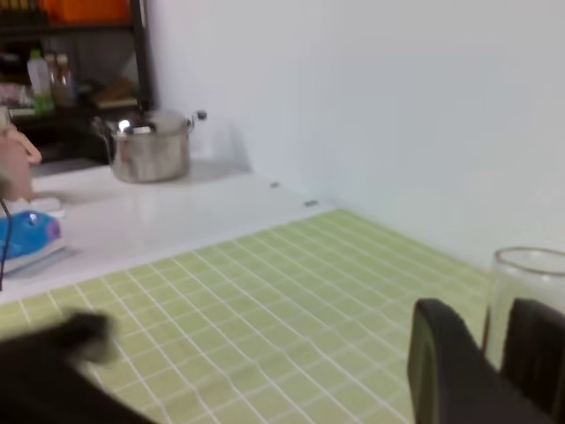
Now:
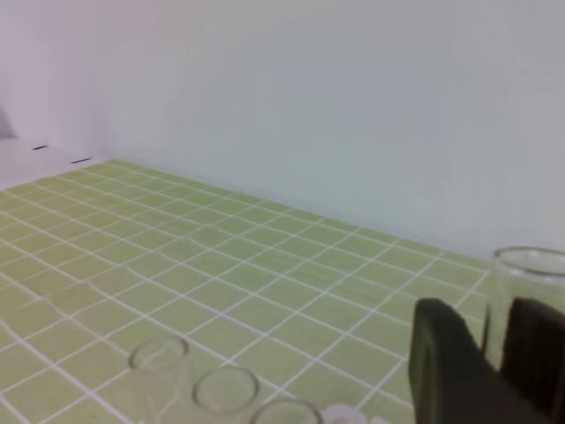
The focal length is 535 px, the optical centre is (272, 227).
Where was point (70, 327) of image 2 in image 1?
[357, 354]
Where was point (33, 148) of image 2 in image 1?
[270, 185]
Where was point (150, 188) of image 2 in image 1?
[377, 242]
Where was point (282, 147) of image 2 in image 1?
[497, 230]
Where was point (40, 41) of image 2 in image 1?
[291, 109]
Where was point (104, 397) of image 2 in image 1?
[395, 408]
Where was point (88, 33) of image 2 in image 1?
[337, 112]
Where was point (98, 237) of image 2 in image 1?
[352, 283]
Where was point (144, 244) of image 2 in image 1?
[387, 294]
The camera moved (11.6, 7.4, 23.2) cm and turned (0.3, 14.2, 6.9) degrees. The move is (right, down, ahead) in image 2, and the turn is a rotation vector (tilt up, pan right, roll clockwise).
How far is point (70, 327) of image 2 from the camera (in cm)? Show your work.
Match in image 1: (357, 354)
Lens distortion: small
With the camera's turn undone = (357, 354) rotated by (-0.3, -14.2, -6.9) degrees = (239, 352)
Disparity in x = 239 - 70 = 169 px
Pixels from centre = 239 - 272 = -33 px
Depth = (focal length * move right - pixels from centre * move ahead) / disparity = (535 * 11.6 - (-33) * 23.2) / 169 = (6206 - (-765.6)) / 169 = 6971.6 / 169 = 41.3 cm
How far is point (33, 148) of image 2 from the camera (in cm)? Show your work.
Match in image 1: (270, 185)
Lens distortion: small
With the camera's turn undone = (270, 185) rotated by (-0.3, -14.2, -6.9) degrees = (130, 195)
Disparity in x = 130 - 33 = 97 px
Pixels from centre = 130 - 272 = -142 px
Depth = (focal length * move right - pixels from centre * move ahead) / disparity = (535 * 11.6 - (-142) * 23.2) / 97 = (6206 - (-3294.4)) / 97 = 9500.4 / 97 = 97.9 cm
